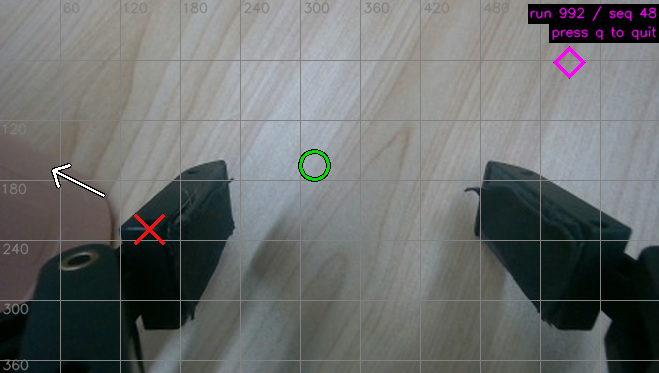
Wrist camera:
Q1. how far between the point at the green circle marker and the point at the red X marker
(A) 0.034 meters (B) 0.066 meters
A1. (B)

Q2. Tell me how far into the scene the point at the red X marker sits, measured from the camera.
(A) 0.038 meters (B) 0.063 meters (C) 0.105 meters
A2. (B)

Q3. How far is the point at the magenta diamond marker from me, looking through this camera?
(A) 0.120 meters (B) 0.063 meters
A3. (A)

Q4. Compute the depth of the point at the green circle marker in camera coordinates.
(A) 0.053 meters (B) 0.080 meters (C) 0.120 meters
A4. (C)

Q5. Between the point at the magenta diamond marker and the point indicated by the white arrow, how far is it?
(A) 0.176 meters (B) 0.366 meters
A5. (A)

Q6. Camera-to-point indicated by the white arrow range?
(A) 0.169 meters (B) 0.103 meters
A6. (B)

